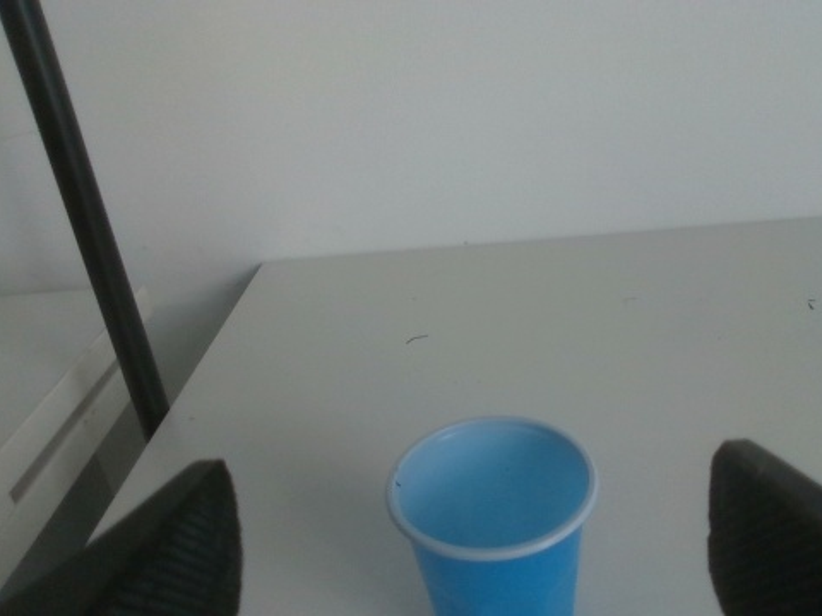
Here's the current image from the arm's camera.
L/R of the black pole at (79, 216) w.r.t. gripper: left
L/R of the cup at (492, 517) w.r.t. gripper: right
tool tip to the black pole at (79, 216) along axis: 13.4 inches
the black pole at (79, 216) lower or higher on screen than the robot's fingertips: higher
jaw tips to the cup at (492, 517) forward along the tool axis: 6.9 inches
